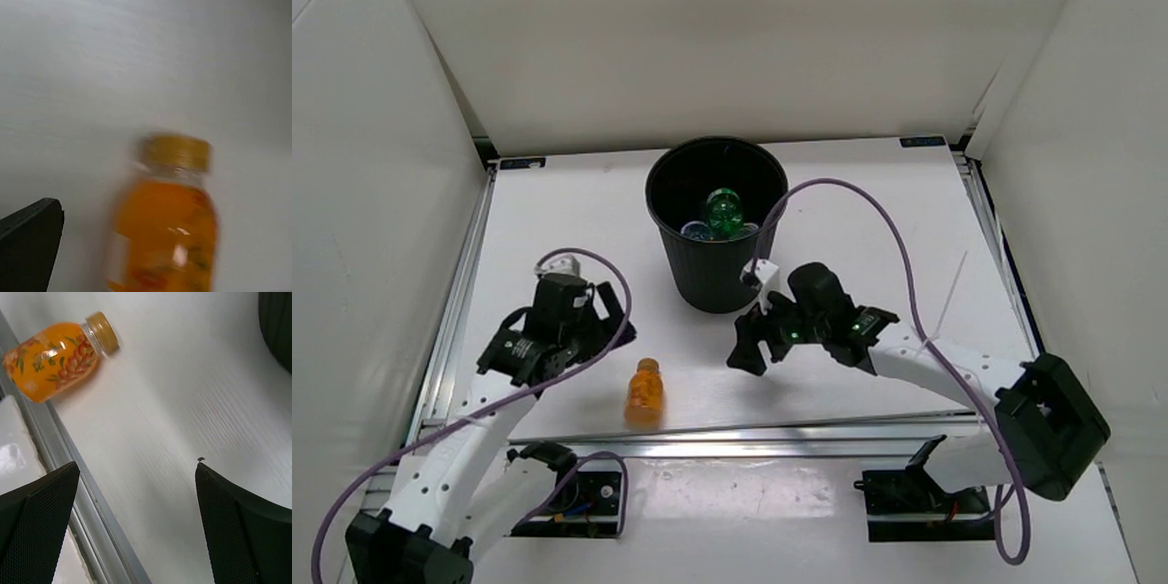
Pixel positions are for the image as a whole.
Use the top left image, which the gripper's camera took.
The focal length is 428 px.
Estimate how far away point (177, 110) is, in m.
0.276
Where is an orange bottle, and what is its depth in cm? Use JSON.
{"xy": [166, 244], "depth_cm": 23.0}
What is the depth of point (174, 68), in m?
0.268
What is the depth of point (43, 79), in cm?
24.4
